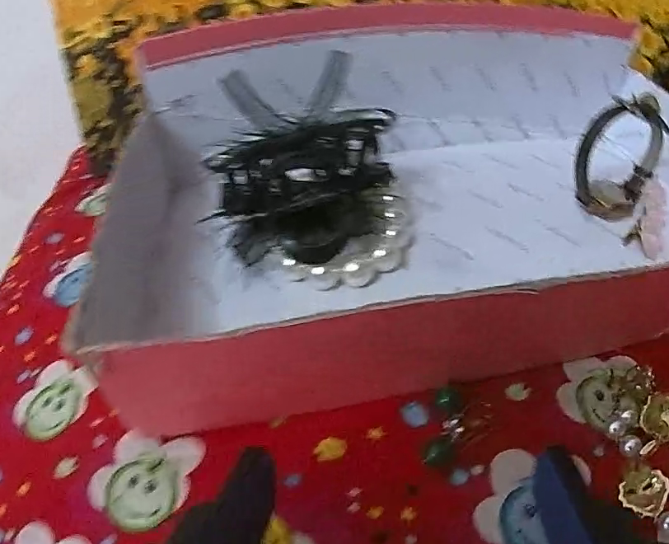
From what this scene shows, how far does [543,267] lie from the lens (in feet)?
0.664

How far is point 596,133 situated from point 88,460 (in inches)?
9.53

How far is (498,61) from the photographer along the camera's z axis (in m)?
0.252

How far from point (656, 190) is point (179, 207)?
0.258m

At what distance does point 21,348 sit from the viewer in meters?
0.199

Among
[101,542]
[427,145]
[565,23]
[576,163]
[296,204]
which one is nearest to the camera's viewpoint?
[101,542]

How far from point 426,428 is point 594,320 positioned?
0.217ft

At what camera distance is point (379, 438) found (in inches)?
6.07

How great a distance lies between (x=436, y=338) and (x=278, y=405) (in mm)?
54

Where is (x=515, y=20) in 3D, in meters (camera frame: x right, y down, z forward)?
(0.090, -0.137, 0.233)

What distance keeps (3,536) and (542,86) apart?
338 millimetres

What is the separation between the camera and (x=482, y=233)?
0.728ft

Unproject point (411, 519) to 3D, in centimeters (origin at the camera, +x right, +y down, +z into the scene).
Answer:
(2.1, 7.2, 13.3)

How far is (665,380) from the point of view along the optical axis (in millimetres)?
157

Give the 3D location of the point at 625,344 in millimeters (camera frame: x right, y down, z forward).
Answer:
(110, 25, 167)

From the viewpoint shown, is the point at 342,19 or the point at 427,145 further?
the point at 427,145

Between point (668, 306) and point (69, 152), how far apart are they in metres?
0.399

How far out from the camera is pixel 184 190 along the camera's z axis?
27.5cm

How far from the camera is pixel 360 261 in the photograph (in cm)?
19.8

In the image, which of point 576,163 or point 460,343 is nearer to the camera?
point 460,343

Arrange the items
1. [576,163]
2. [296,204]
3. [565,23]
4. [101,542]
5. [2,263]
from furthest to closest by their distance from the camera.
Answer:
[2,263] > [565,23] > [576,163] > [296,204] > [101,542]

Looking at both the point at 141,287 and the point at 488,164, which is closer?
the point at 141,287

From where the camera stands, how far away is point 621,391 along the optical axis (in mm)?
155
